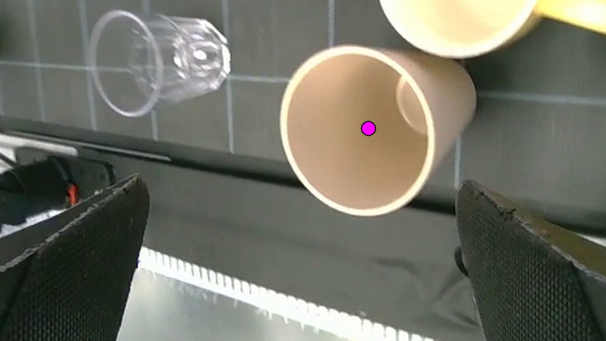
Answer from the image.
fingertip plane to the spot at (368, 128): 13 cm
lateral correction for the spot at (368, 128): right by 4 cm
